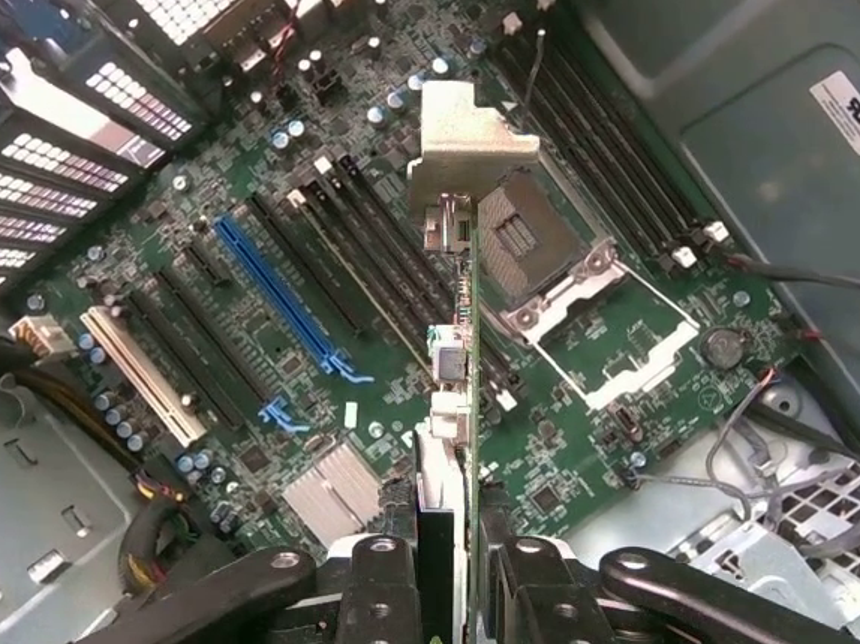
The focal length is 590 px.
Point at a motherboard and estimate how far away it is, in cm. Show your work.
Location: (250, 312)
Edges: (183, 477), (643, 117)
Apparent span = √((643 − 183)² + (477 − 117)²) = 584 px
Physical span ≈ 30.7 cm
Distance from the camera = focal length × physical span / apparent span = 590 × 30.7 / 584 = 31.0 cm
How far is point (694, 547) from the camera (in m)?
0.334
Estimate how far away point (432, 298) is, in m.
0.308
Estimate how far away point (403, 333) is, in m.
0.293
